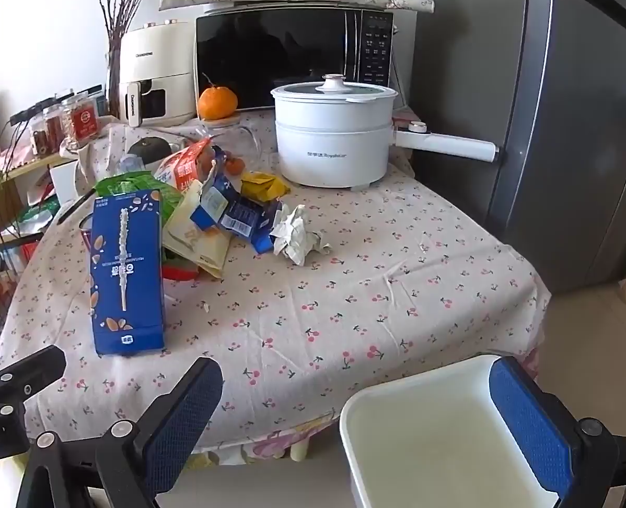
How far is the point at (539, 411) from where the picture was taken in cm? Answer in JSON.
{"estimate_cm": 6}
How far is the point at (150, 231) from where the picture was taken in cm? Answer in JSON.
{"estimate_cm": 31}
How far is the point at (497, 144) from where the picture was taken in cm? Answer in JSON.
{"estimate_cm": 54}
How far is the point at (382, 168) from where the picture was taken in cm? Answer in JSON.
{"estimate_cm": 58}
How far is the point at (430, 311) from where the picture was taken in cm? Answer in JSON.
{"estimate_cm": 33}
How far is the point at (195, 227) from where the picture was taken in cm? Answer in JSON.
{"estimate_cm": 40}
